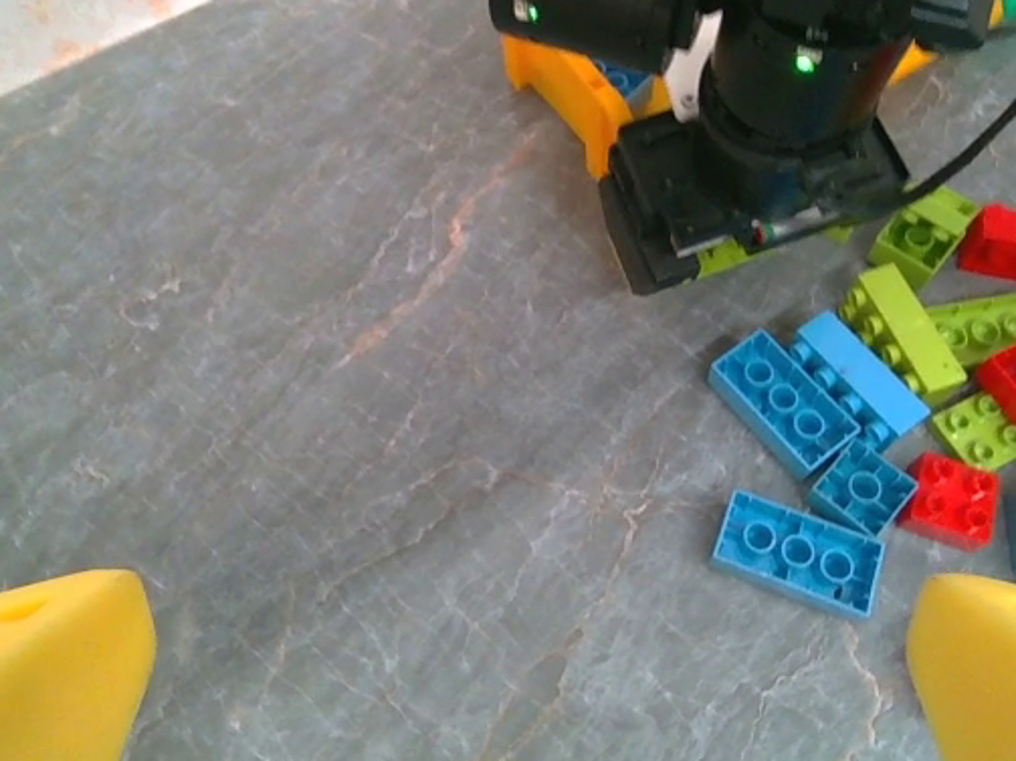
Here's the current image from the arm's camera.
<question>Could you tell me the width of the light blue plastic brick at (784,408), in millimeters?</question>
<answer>Close to 36 millimeters.</answer>
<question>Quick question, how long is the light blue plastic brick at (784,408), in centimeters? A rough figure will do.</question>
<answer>Somewhere around 6 centimeters.</answer>
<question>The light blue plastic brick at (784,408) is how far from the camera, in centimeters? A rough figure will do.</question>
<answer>37 centimeters, roughly.</answer>
